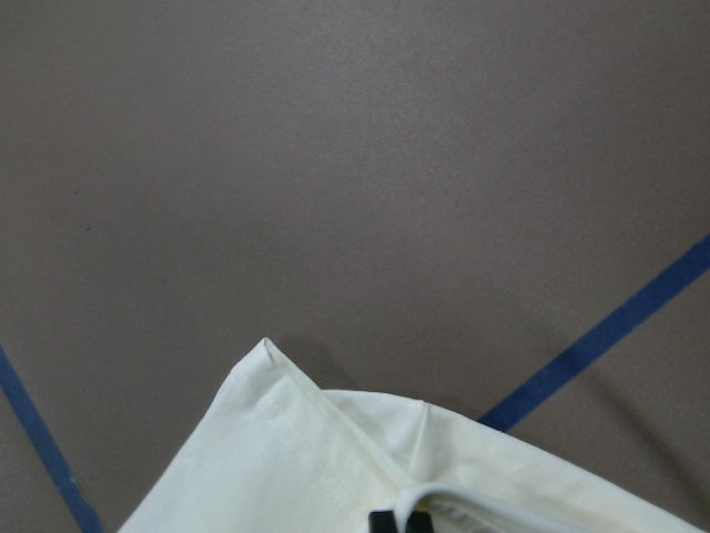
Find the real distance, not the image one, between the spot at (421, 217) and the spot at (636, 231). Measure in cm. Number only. 8.6
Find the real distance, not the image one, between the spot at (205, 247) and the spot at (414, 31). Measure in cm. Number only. 13.9
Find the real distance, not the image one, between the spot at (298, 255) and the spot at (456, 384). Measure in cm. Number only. 8.7
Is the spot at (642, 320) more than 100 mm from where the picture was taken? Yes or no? yes
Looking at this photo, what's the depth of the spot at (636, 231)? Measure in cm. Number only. 20.4
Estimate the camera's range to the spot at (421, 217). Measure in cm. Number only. 22.2
